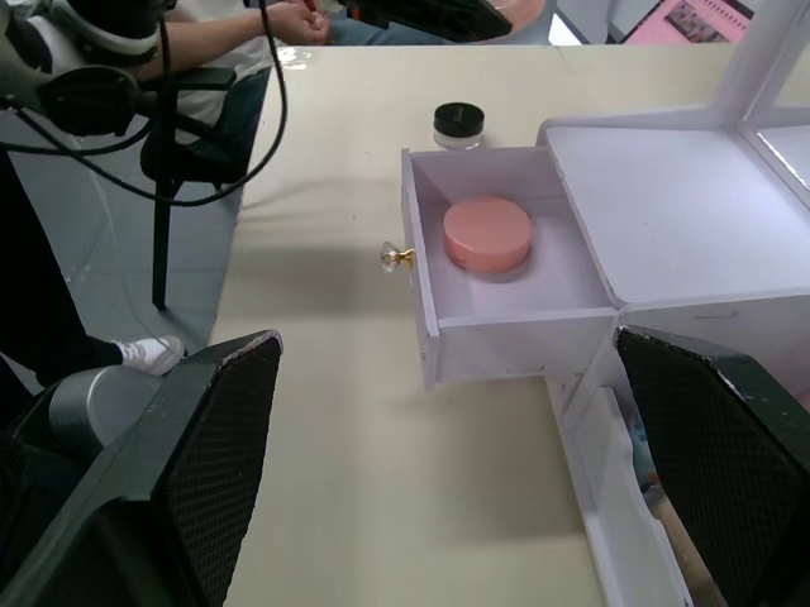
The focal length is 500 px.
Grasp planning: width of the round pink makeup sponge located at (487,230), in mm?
Probably around 52 millimetres.
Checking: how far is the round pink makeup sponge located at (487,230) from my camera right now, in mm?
The depth is 300 millimetres.
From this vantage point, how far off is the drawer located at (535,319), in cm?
Roughly 22 centimetres from the viewpoint.
